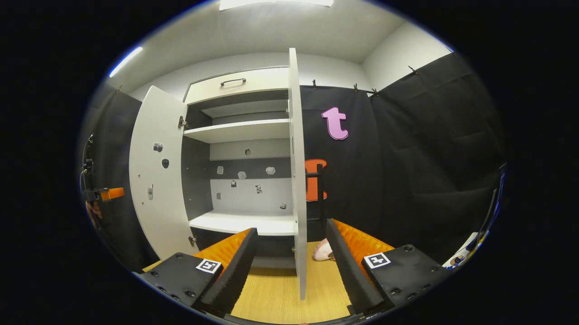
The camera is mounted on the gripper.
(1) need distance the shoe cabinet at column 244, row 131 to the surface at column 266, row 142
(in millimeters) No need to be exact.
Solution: 244 millimeters
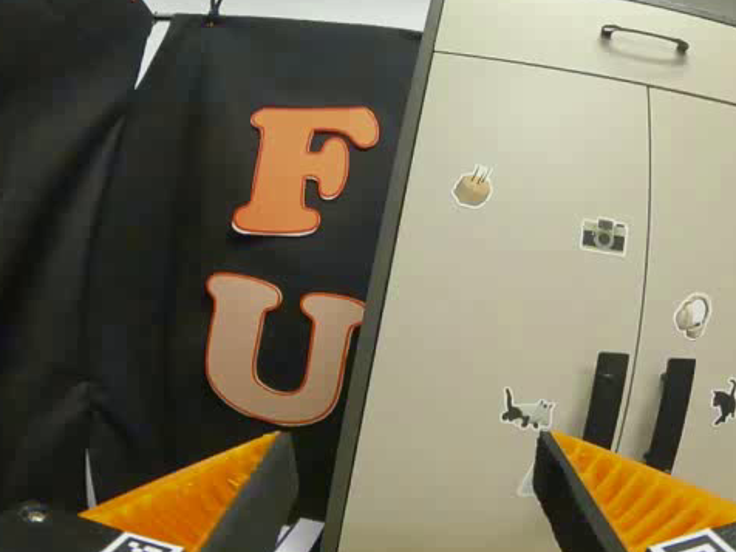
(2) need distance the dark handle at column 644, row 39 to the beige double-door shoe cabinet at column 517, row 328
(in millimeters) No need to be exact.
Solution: 434 millimeters
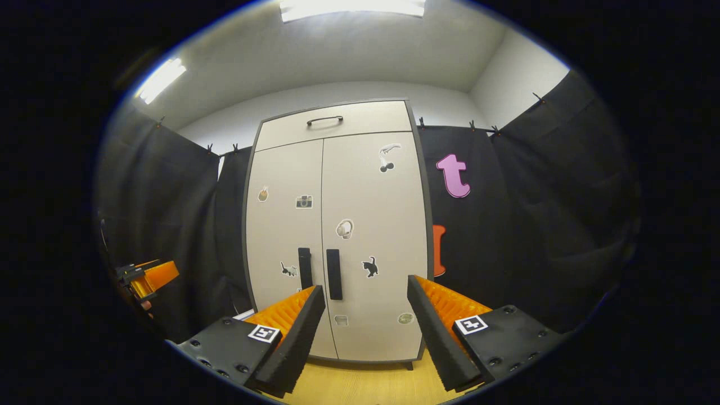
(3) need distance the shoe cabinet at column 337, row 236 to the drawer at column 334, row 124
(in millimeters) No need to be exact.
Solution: 392 millimeters
